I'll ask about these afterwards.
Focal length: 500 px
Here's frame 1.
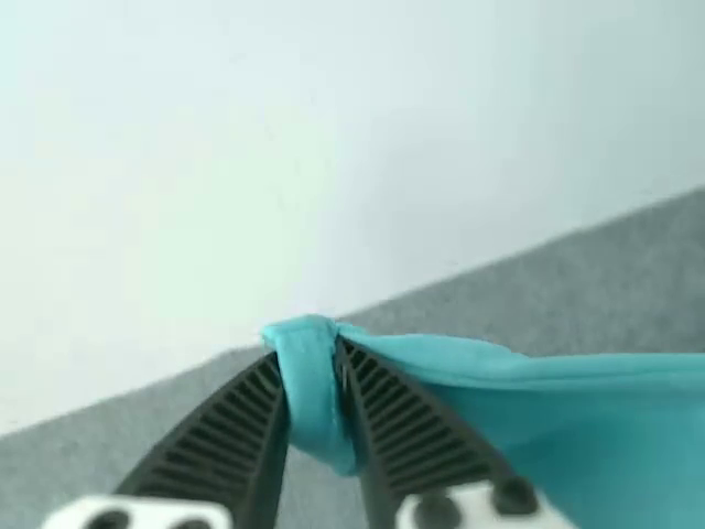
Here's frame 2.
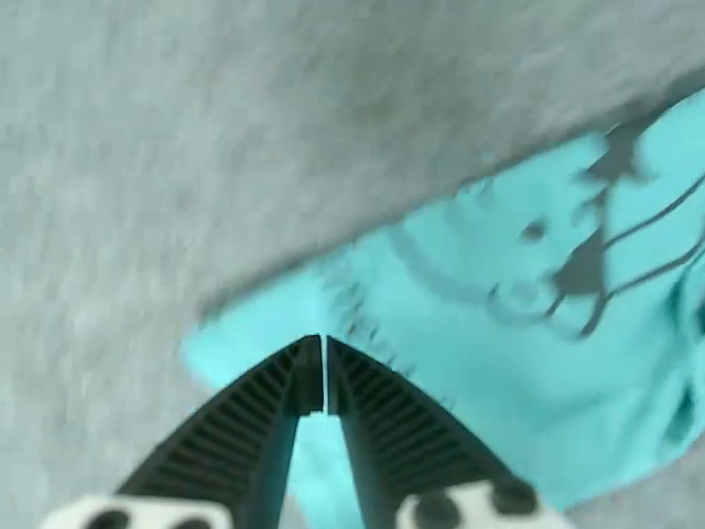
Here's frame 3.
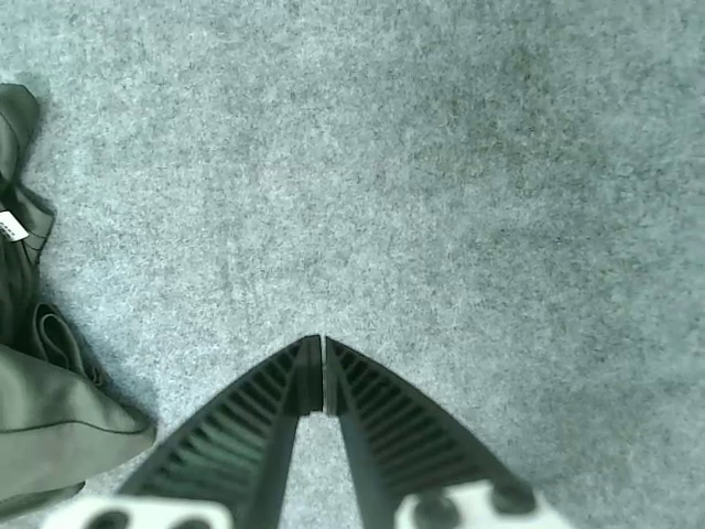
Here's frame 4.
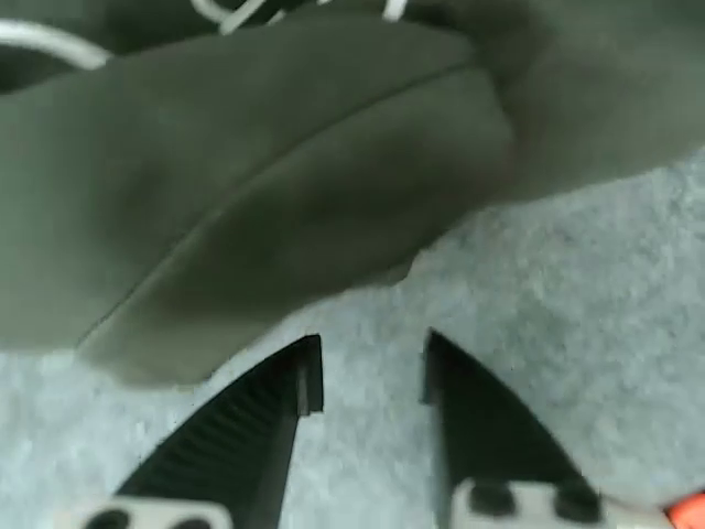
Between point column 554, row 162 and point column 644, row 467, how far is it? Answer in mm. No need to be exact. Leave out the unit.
115
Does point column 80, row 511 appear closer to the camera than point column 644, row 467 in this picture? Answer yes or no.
Yes
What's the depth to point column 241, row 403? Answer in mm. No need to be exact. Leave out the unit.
105
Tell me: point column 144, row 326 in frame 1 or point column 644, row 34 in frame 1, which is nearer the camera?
point column 644, row 34 in frame 1
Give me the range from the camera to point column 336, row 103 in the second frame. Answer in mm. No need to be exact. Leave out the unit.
198
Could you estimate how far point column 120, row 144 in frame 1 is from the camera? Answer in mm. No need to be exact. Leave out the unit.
418
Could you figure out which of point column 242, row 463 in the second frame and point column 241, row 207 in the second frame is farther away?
point column 241, row 207 in the second frame
